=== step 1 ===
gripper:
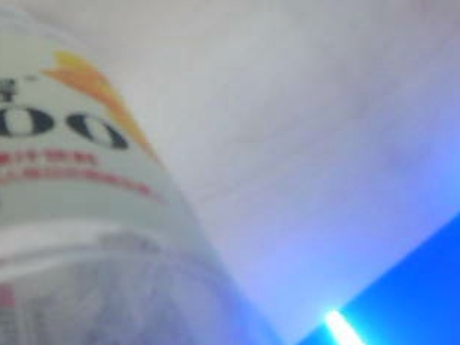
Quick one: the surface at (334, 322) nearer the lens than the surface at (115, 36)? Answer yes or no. no
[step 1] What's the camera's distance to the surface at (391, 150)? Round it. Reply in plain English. Depth: 12 in.
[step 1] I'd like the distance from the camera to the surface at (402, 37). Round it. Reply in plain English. Its depth is about 11 in.
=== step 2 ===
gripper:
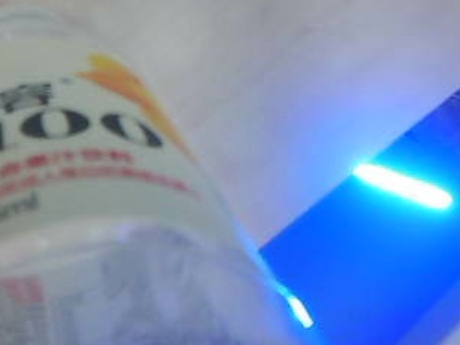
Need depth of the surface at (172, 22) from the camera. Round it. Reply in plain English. That's 10 in.
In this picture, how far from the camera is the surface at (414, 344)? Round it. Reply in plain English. That's 15 in.
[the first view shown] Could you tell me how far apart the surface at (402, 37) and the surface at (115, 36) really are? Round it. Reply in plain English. About 5 in, straight-line.
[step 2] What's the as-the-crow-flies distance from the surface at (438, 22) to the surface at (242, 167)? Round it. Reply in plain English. About 4 in, straight-line.
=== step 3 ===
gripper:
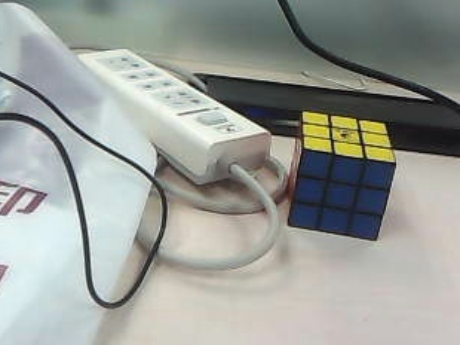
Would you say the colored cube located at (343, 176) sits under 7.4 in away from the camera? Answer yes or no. no
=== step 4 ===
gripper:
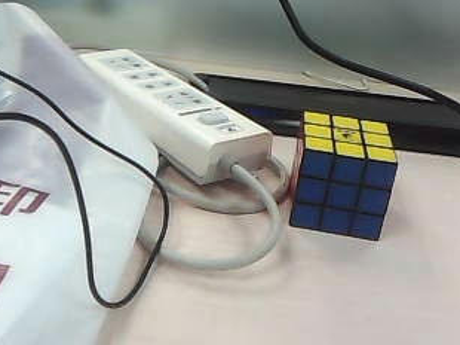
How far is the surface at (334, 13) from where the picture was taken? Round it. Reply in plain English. Its depth is about 26 in.
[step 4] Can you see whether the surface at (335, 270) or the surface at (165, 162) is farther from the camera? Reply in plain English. The surface at (165, 162) is further.
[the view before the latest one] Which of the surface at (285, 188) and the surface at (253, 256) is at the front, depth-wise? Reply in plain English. The surface at (253, 256), by the look of it.
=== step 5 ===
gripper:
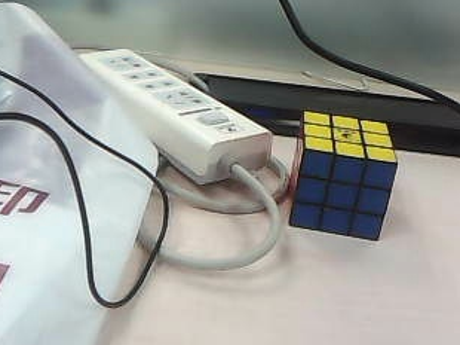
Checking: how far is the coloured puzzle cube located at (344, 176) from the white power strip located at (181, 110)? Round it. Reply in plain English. My estimate is 5 in.
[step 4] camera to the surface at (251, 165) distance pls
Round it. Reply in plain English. Somewhere near 18 in.
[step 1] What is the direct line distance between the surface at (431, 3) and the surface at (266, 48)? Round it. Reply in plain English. Around 3 in.
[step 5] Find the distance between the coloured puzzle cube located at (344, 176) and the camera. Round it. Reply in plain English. 17 in, roughly.
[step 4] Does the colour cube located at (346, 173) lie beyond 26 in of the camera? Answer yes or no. no
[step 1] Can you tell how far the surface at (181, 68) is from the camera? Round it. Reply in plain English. 10 in.
